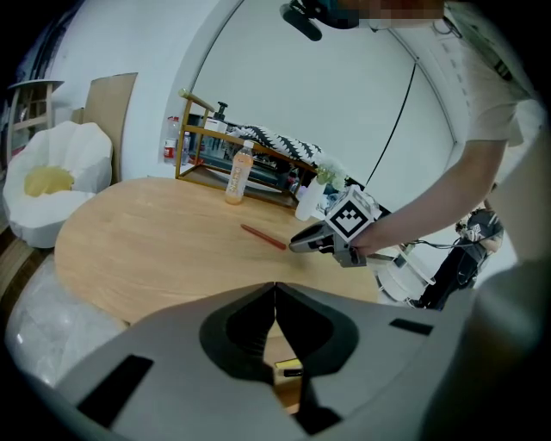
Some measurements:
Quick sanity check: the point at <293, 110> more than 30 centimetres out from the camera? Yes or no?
yes

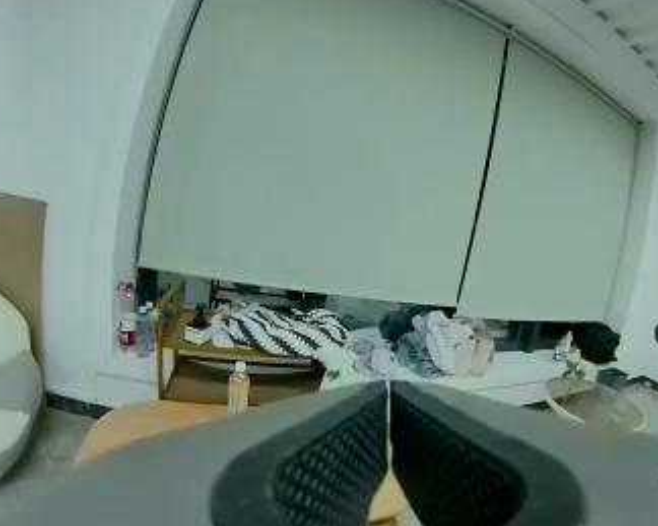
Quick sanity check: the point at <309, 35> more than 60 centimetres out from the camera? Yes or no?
yes

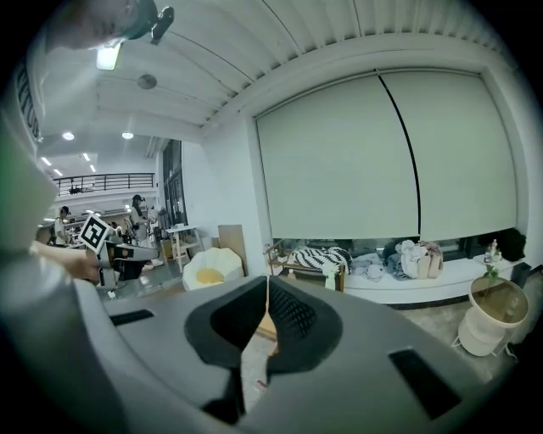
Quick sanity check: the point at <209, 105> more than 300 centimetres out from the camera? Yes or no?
no

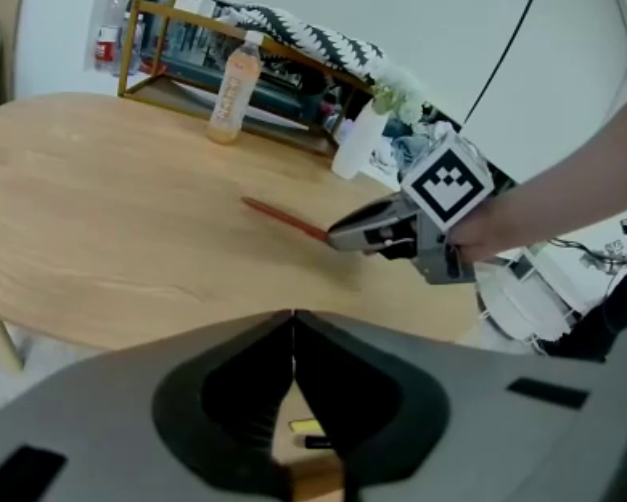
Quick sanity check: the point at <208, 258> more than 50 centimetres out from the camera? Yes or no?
no

